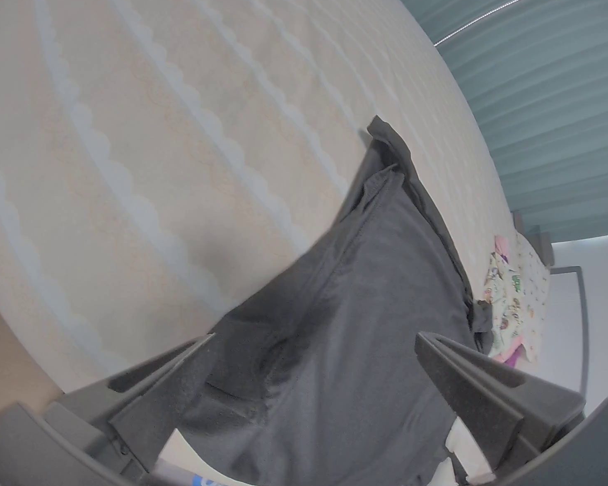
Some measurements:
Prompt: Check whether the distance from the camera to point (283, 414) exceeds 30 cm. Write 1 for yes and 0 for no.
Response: 0

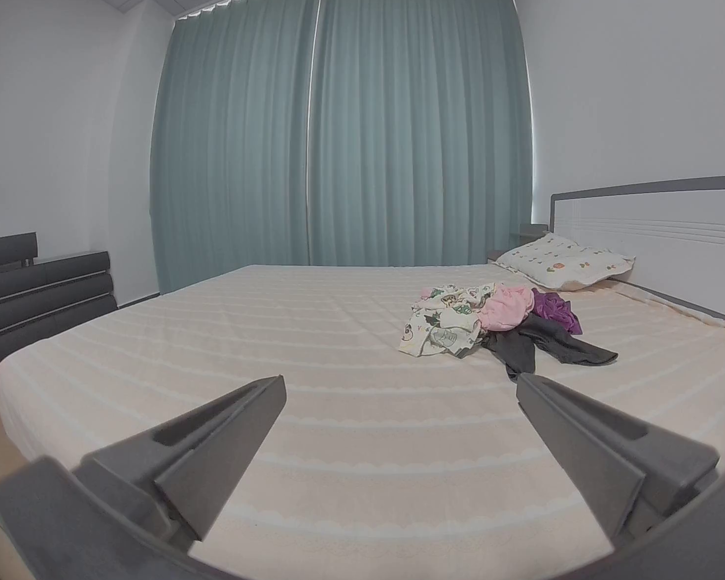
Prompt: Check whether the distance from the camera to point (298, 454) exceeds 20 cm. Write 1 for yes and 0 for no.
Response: 1

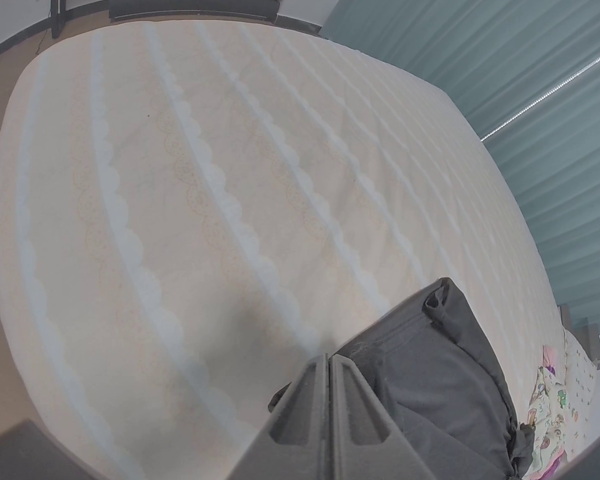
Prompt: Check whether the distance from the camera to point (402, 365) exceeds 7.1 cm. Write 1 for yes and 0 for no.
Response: 1

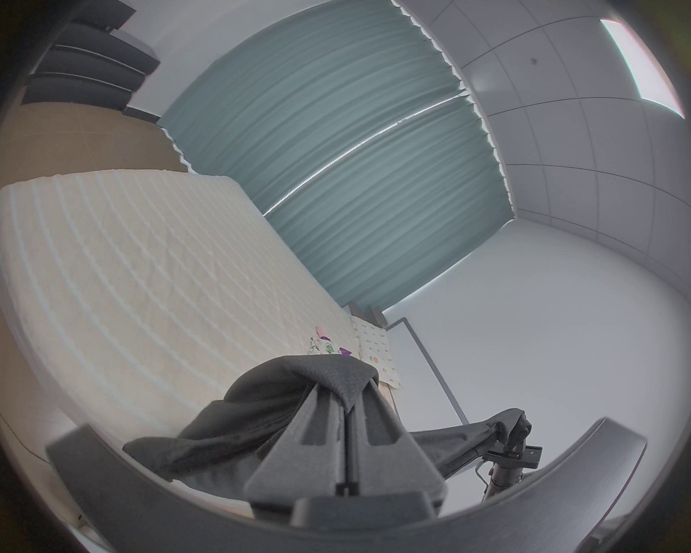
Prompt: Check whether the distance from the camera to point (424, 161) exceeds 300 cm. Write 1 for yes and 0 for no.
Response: 0

